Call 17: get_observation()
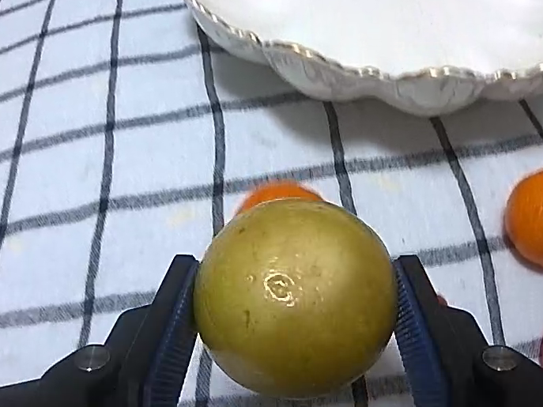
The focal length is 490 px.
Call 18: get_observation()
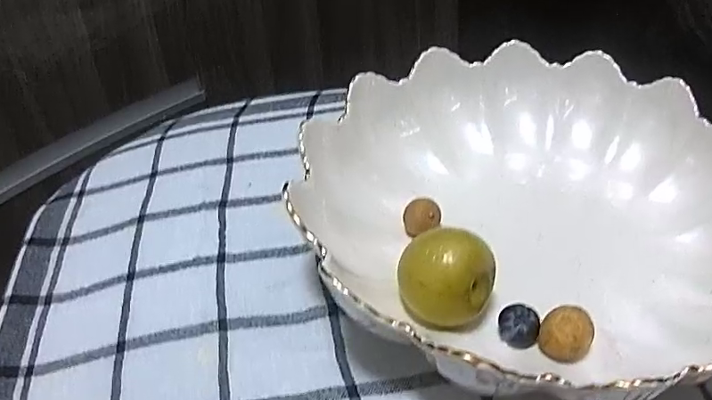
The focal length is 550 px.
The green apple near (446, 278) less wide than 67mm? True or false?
true
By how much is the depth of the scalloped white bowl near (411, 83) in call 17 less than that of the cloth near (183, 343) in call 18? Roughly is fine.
84mm
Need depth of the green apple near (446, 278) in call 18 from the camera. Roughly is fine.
249mm
